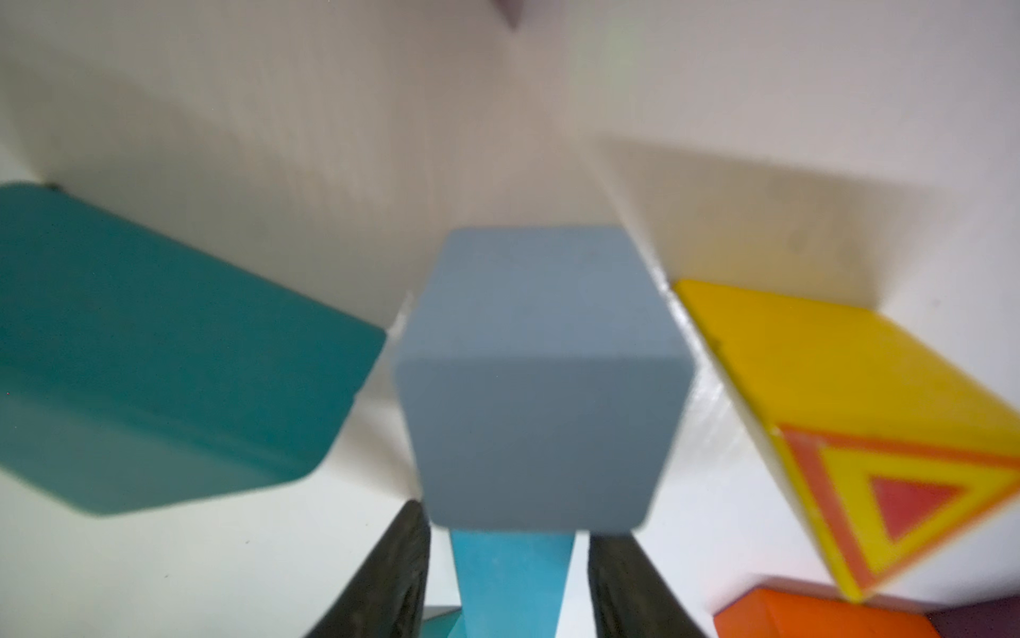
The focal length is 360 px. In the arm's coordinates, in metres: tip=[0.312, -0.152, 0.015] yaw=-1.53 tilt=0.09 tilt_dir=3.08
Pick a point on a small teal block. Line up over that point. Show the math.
Small teal block: pixel (182, 377)
Spot straight below the gripper: (509, 501)
Gap right in the image ≈ -0.042 m
Gap up in the image ≈ 0.063 m
Image right, in the arm's axes = (cos(yaw), sin(yaw)) = (cos(-1.53), sin(-1.53)) = (0.041, -0.999)
Image up, in the arm's axes = (-sin(yaw), cos(yaw)) = (0.999, 0.041)
Move = gap right × image right + gap up × image up = -0.042 × (0.041, -0.999) + 0.063 × (0.999, 0.041) = (0.061, 0.045) m
New position = tip + move = (0.312, -0.152) + (0.061, 0.045) = (0.373, -0.107) m
Distance to move = √(0.061² + 0.045²) = 0.076 m
Lined up already (within 0.02 m)? 0.076 ≥ 0.02, so no
